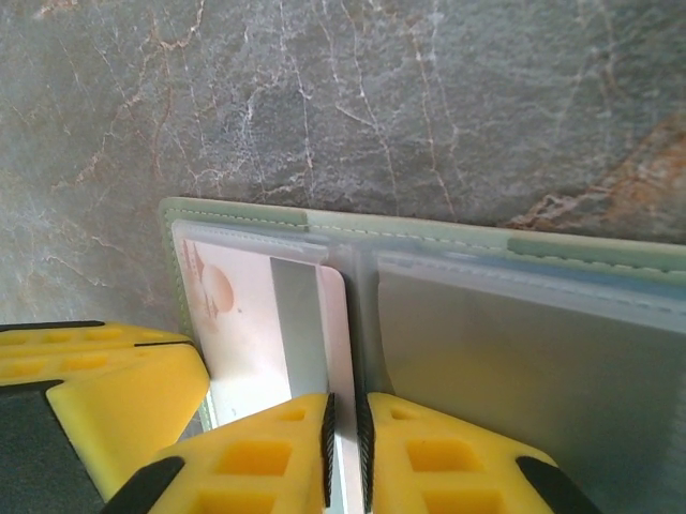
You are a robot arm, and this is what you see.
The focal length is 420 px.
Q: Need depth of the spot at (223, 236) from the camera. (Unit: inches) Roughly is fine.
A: Around 4 in
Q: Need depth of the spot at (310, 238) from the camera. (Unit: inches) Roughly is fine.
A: Around 4 in
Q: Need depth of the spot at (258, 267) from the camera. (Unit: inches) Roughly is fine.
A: Around 4 in
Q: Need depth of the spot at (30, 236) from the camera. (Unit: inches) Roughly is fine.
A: Around 8 in
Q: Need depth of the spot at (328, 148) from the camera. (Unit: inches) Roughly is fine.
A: Around 3 in
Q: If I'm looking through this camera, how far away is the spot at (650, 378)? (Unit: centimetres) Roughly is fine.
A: Around 6 cm
